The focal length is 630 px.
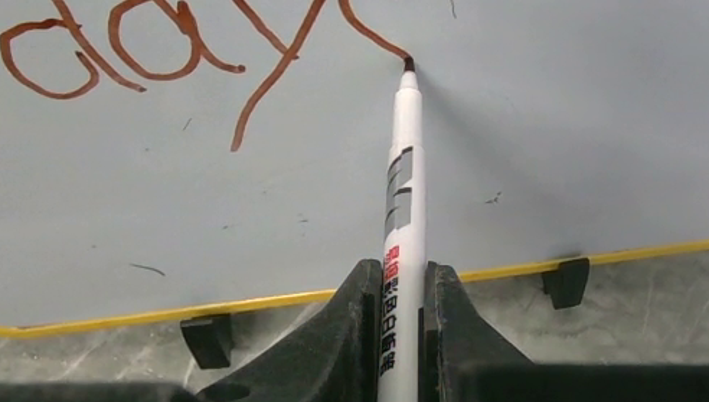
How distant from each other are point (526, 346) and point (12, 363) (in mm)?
230

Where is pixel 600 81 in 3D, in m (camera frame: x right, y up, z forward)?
(0.079, 0.039, 0.194)

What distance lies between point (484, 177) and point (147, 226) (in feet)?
0.392

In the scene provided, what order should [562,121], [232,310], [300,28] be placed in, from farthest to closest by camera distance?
[232,310], [562,121], [300,28]

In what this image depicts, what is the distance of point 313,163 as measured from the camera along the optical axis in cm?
21.1

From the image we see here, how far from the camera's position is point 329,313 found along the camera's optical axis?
0.378 feet

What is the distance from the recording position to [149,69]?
0.591 feet

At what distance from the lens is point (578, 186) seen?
231 millimetres

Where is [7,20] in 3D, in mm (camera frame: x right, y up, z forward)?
(-85, 45, 167)

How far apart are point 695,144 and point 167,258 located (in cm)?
20.0

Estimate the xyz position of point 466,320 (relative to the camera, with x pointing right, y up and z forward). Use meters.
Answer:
(0.019, -0.020, 0.105)

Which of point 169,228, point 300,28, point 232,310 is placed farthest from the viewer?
point 232,310

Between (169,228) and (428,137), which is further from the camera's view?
(169,228)

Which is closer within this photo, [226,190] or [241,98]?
[241,98]

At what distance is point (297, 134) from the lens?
20.2 centimetres

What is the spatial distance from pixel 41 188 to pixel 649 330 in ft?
0.879

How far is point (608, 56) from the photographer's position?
0.187 metres

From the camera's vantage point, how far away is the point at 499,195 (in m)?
0.230

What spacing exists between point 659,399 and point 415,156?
0.429 feet

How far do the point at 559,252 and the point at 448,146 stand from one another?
0.086 metres

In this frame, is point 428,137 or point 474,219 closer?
point 428,137

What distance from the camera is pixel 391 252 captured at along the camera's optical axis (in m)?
0.142

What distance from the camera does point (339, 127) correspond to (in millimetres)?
200
